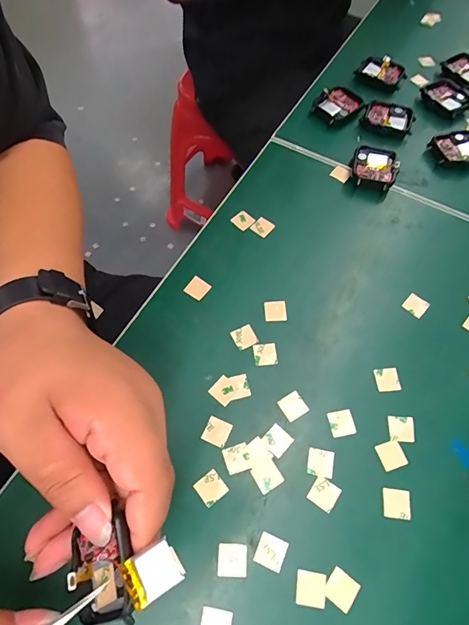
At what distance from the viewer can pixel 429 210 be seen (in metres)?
0.333

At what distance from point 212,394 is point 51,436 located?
106 mm

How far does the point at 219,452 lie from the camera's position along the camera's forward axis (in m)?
0.240

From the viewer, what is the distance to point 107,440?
0.171m

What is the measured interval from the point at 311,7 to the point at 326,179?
550 millimetres

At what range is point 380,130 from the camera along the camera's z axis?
0.369m

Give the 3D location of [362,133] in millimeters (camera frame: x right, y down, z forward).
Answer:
(122, -171, 372)

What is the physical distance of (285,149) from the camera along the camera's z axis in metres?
0.364

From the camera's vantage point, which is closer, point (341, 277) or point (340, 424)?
point (340, 424)

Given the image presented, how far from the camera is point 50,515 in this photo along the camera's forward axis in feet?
0.646

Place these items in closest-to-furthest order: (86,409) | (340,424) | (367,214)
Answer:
(86,409), (340,424), (367,214)

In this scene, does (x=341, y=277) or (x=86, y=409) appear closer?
(x=86, y=409)

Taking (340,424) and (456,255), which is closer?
(340,424)

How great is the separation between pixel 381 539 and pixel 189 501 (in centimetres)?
11.1

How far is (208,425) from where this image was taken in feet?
0.812

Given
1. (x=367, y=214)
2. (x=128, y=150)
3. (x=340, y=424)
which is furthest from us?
(x=128, y=150)

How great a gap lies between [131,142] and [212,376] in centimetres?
135.7

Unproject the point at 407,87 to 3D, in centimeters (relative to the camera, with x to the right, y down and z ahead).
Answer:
(17.9, -23.2, 40.3)

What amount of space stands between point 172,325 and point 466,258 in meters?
0.238

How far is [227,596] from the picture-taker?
0.207 metres

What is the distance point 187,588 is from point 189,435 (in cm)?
7.9

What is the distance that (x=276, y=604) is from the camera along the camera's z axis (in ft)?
0.677

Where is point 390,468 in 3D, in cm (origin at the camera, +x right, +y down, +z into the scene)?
(9.5, 9.5, 23.8)
